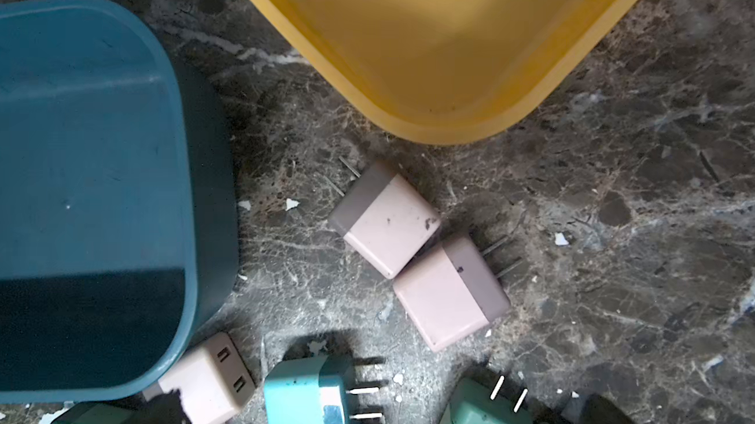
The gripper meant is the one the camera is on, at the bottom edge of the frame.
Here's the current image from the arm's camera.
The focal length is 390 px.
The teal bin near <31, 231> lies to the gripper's left.
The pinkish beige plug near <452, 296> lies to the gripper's right.
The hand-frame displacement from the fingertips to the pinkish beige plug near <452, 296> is 36 mm to the right, 40 mm down and 85 mm forward.
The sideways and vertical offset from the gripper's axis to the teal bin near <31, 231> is 216 mm to the left and 43 mm down.
